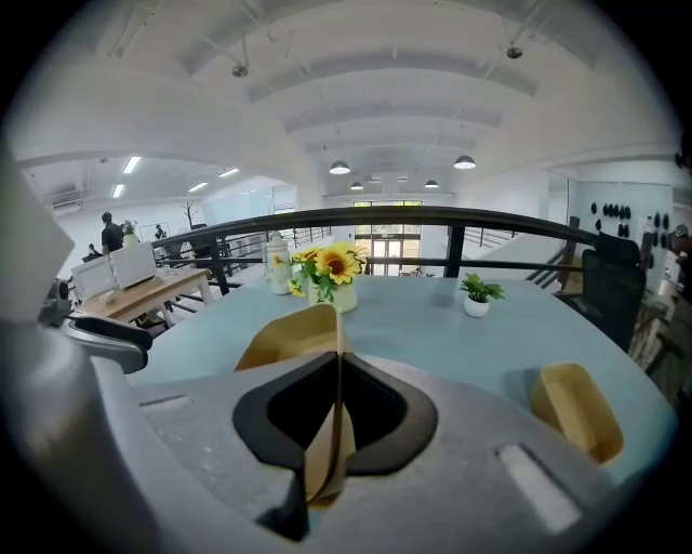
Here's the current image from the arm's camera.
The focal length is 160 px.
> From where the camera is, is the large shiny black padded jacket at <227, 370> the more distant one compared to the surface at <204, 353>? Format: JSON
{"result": null}
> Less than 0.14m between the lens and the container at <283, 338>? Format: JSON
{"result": false}
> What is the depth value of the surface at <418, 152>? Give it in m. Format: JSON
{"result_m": 4.05}
